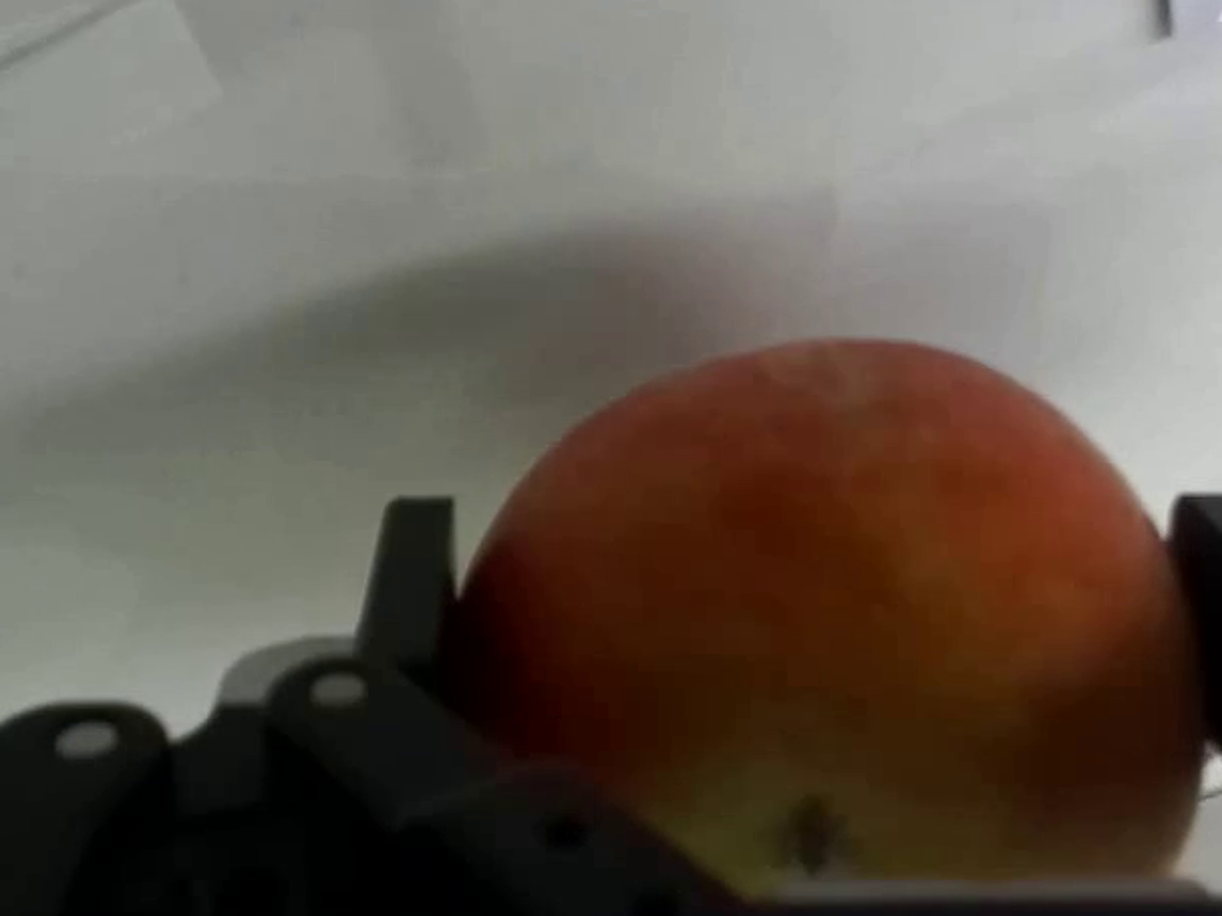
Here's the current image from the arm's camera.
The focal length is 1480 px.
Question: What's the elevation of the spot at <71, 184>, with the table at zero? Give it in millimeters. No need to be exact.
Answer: About 0 millimetres

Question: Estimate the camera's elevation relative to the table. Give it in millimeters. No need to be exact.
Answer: About 158 millimetres

